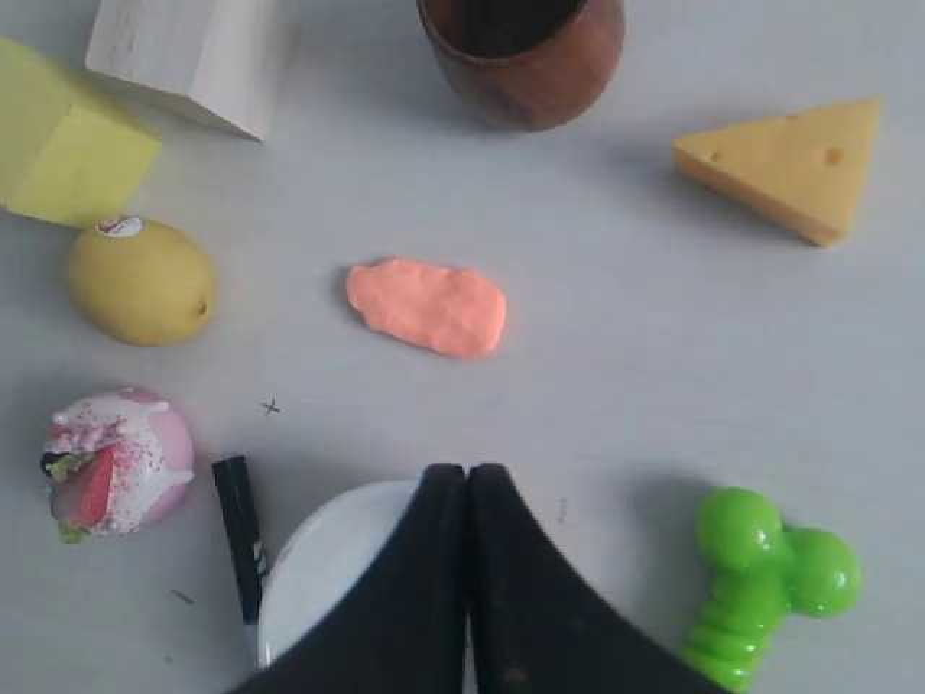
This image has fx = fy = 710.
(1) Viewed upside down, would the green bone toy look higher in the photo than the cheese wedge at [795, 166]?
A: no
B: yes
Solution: B
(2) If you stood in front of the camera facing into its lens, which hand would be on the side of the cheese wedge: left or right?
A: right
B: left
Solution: B
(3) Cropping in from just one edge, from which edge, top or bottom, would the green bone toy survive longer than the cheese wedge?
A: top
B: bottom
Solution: A
